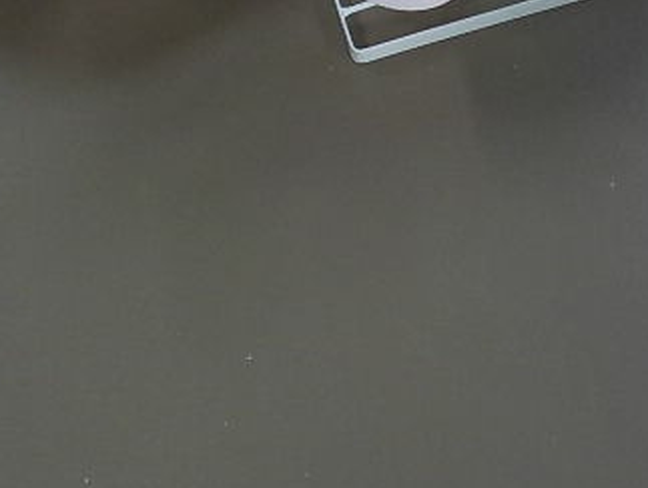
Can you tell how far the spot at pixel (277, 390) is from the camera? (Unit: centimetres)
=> Roughly 45.2cm
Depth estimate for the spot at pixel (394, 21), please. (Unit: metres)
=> Roughly 0.492m
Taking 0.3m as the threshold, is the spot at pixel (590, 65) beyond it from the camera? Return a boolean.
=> True
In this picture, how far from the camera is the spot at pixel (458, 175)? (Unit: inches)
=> Roughly 18.5in
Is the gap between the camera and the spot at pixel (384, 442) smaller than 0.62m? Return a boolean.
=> True
